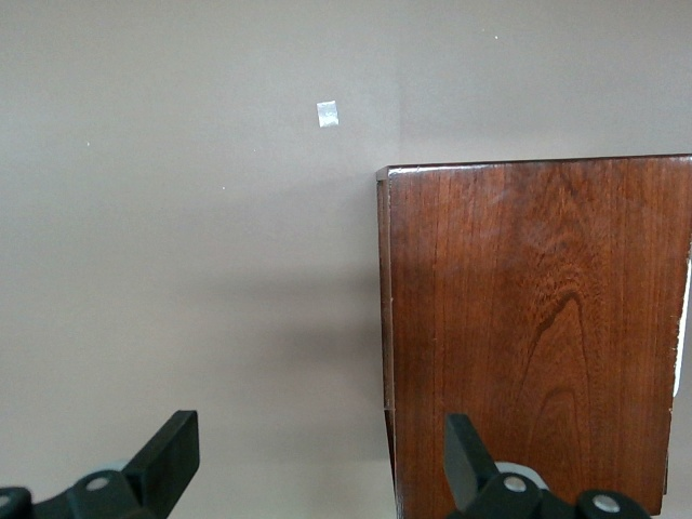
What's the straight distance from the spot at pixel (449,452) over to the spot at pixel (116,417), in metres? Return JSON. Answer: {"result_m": 0.617}
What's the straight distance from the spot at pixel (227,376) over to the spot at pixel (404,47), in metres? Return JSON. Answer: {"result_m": 0.497}
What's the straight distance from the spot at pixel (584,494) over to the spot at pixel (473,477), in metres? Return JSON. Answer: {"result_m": 0.027}
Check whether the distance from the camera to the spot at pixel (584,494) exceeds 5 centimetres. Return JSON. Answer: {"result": true}
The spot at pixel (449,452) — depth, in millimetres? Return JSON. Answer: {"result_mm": 143}
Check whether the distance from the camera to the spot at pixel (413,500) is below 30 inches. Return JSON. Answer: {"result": true}
